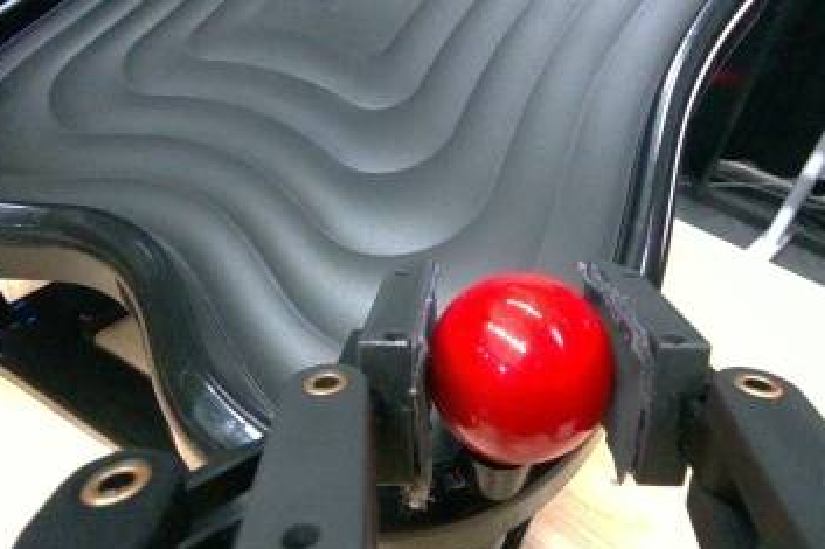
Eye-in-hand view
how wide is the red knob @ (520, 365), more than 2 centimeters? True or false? True.
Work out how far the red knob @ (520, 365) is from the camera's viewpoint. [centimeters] 7.8 centimeters.
